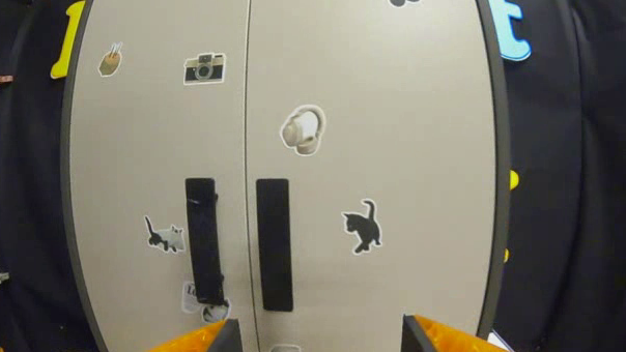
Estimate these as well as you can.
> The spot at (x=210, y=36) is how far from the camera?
32.2 centimeters
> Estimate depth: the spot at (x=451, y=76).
29.1 centimeters
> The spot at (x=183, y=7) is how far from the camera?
32.4 centimeters
